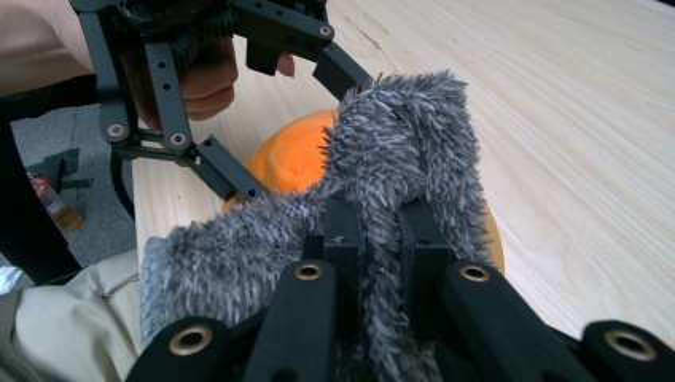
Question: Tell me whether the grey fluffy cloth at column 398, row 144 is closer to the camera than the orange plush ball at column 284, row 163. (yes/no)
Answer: yes

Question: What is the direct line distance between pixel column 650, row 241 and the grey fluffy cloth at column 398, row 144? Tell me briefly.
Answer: Around 22.0 cm, point to point.

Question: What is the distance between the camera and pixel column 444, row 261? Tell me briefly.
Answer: Roughly 7.2 cm from the viewpoint.

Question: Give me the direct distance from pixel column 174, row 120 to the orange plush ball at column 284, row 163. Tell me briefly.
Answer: Estimated: 5.0 cm.

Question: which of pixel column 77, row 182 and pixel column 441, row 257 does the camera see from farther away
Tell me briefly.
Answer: Probably pixel column 77, row 182.

